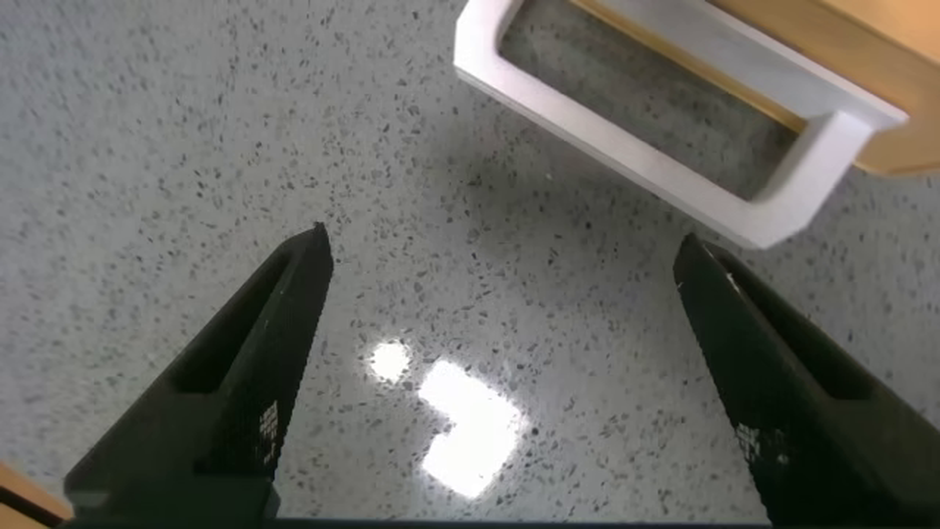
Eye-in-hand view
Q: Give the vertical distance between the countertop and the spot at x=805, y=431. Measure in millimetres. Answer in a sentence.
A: It's 142 mm up.
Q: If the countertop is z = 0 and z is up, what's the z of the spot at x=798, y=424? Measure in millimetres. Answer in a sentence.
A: Its height is 140 mm.
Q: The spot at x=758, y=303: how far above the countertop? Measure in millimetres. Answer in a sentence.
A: Its height is 119 mm.
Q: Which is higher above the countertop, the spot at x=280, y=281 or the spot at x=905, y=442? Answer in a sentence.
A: It's the spot at x=905, y=442.
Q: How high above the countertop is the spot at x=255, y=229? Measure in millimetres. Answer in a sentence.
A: Its height is 0 mm.
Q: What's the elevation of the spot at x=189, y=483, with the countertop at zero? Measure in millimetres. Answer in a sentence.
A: Its height is 165 mm.
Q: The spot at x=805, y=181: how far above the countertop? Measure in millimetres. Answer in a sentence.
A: It's 42 mm up.
